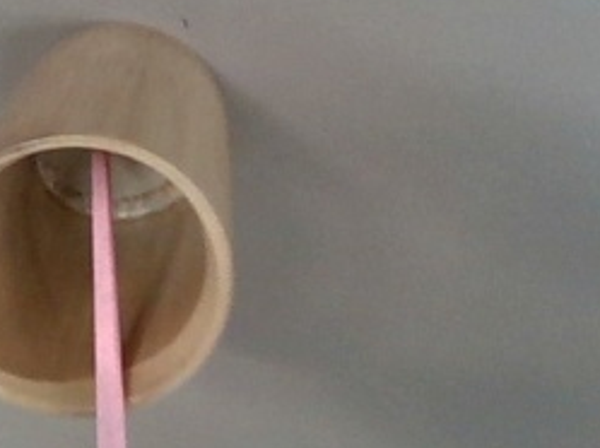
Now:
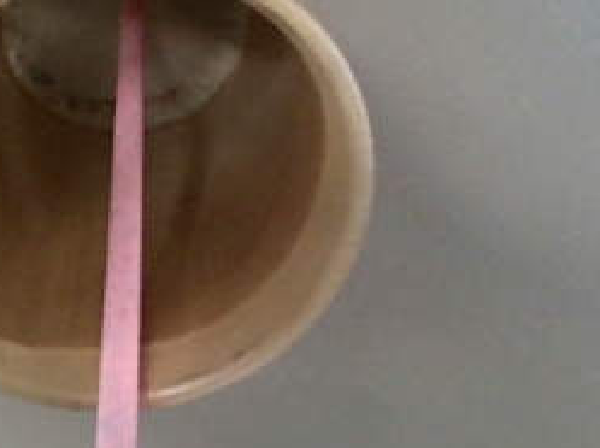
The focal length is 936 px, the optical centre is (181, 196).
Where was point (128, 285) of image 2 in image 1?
[110, 329]
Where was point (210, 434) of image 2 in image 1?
[261, 437]
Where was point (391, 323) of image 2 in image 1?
[385, 331]
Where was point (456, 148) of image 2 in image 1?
[402, 189]
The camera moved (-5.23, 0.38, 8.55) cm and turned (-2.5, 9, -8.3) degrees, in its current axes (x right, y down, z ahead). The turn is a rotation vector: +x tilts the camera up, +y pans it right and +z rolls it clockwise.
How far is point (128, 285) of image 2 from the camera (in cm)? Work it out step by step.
Same point in image 1: (110, 329)
Lens distortion: small
Without the rotation = (110, 329) rotated by (2.5, -9, 8.3) degrees = (-56, 268)
Shift in x = -56 - 128 = -184 px
Pixels from centre = -56 - 181 = -237 px
Depth = (focal length × move right - pixels from centre × move ahead) / shift = (936 × (-5.23) - (-237) × 8.55) / (-184) = (-4895.28 - (-2026.35)) / (-184) = -2868.93 / (-184) = 15.6 cm
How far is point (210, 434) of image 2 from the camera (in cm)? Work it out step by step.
Same point in image 1: (261, 437)
Lens distortion: small
Without the rotation = (261, 437) rotated by (2.5, -9, 8.3) degrees = (82, 393)
Shift in x = 82 - 210 = -128 px
Pixels from centre = 82 - 181 = -99 px
Depth = (focal length × move right - pixels from centre × move ahead) / shift = (936 × (-5.23) - (-99) × 8.55) / (-128) = (-4895.28 - (-846.45)) / (-128) = -4048.83 / (-128) = 31.6 cm
